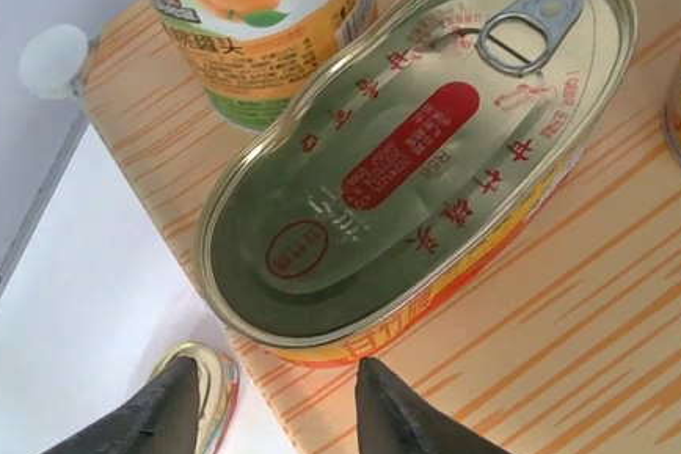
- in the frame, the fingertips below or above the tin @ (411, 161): Below.
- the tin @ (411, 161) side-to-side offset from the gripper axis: 4 cm right.
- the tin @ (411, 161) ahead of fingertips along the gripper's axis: 6 cm.
